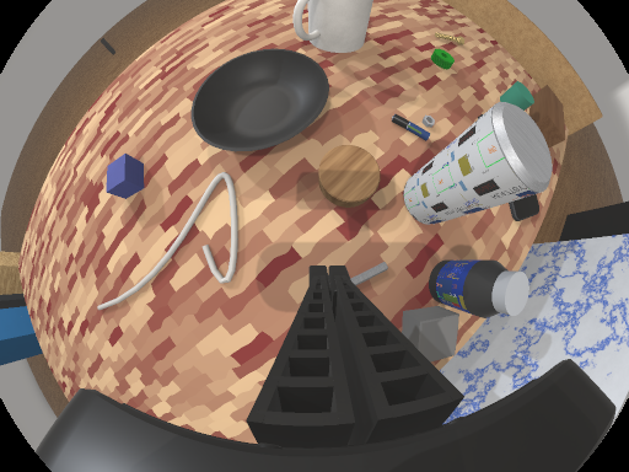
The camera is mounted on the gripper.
- I want to know how far the bowl @ (259, 100) is from the camera.
1) 0.104 m
2) 0.053 m
3) 0.206 m
4) 0.027 m
- 3
- What's the depth of the spot at (154, 384) in this frame?
1) 0.181 m
2) 0.964 m
3) 0.316 m
4) 0.552 m
- 1
- Can you tell how far the bottle @ (479, 287) is from the camera?
1) 0.059 m
2) 0.121 m
- 2
- how far away is the battery @ (410, 127) from the camera in this shot
1) 0.197 m
2) 0.090 m
- 1
- Guess how far the can @ (482, 167) is from the lens.
1) 0.087 m
2) 0.173 m
- 1
- How far apart, point to point, are the spot at (474, 94) and the bowl @ (259, 100)?
1) 0.303 m
2) 0.214 m
3) 0.151 m
- 1
- Which one is farther, camera-wise: the spot at (192, 91) or the block @ (431, 331)?
1) the block @ (431, 331)
2) the spot at (192, 91)
- 2
- What's the depth of the spot at (399, 41) in this frame?
1) 0.456 m
2) 0.108 m
3) 0.053 m
4) 0.222 m
- 4
